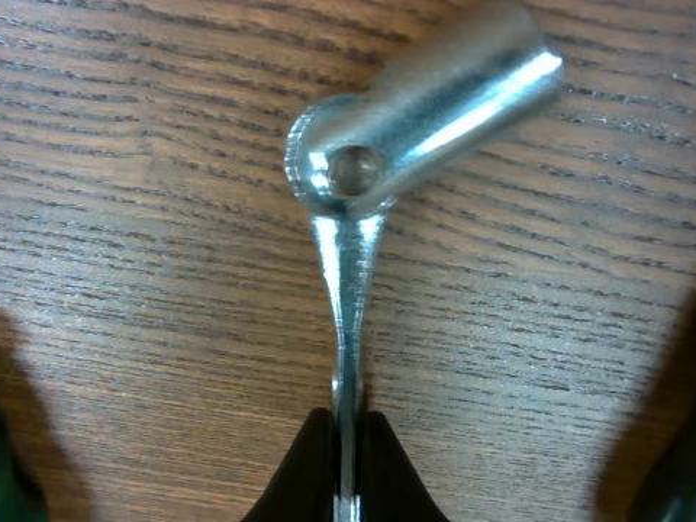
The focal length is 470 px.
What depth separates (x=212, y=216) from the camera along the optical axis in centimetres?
8.0

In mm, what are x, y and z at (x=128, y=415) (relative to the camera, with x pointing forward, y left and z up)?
(101, 47, -33)

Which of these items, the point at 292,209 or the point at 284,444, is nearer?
the point at 292,209

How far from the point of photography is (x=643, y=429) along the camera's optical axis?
10.2cm

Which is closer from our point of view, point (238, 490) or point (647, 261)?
point (647, 261)

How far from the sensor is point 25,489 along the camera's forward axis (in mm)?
107

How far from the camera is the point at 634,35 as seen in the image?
6.7cm

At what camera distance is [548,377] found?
95 millimetres

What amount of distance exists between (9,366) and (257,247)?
6.0 cm

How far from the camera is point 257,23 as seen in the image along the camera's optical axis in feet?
0.22

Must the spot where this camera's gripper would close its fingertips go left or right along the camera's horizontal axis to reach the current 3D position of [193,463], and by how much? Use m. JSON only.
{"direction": "left", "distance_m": 0.035}

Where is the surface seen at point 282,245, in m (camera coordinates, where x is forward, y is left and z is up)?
(0.082, 0.011, 0.003)

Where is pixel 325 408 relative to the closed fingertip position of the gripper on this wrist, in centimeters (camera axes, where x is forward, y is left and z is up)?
(-0.3, 0.4, 0.6)

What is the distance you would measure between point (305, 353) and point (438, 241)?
0.112ft

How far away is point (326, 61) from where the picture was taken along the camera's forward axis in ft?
0.23

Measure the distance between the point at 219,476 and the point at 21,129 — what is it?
0.270 feet

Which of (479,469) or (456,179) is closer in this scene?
(456,179)

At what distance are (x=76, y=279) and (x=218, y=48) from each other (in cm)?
4.9

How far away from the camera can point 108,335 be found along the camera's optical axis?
91mm

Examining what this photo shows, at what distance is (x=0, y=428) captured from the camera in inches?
3.95

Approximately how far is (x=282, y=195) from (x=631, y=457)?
3.83 inches

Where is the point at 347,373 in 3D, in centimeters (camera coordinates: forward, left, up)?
(9.4, 0.0, -2.2)

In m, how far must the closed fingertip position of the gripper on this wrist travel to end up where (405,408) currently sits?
0.01

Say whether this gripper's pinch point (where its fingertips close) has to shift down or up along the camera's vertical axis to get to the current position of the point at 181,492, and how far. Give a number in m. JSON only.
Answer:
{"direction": "down", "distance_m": 0.021}

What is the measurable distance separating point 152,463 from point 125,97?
0.08 meters
